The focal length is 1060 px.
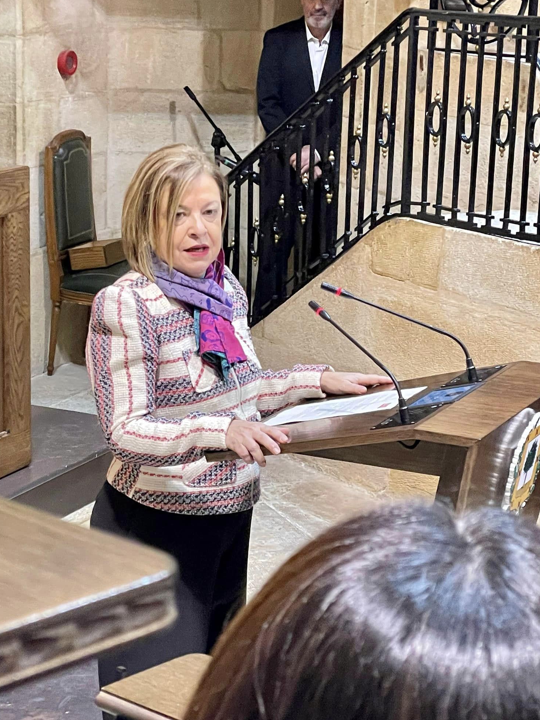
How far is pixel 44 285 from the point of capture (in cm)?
578

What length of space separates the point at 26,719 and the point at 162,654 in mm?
934

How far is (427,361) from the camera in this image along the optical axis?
13.5 ft

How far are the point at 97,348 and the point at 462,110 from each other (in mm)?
2208

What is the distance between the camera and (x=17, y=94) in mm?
5365

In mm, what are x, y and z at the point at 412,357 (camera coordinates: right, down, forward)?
(555, -9, 4151)

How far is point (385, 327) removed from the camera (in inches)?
167

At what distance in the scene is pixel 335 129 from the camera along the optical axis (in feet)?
14.6

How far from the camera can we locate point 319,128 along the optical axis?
16.1 feet

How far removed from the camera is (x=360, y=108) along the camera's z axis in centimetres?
477

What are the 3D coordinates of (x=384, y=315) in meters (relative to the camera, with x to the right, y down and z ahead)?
(0.46, -0.18, 4.24)

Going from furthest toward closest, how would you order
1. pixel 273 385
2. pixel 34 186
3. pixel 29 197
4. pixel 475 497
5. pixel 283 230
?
pixel 34 186 → pixel 283 230 → pixel 29 197 → pixel 273 385 → pixel 475 497

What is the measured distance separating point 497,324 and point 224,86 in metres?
3.22

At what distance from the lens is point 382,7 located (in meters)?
4.93

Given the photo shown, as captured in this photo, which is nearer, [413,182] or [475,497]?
[475,497]

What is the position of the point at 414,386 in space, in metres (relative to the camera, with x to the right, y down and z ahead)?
(0.30, 0.05, 2.20)

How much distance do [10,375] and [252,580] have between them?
1.13 meters

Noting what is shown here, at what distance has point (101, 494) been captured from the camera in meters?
2.25

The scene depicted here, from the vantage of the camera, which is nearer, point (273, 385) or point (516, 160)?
point (273, 385)

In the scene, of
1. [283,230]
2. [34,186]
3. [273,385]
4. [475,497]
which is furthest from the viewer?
[34,186]

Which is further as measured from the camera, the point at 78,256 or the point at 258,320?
the point at 78,256

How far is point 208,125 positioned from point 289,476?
2.68 metres

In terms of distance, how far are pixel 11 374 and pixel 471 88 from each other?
96.5 inches
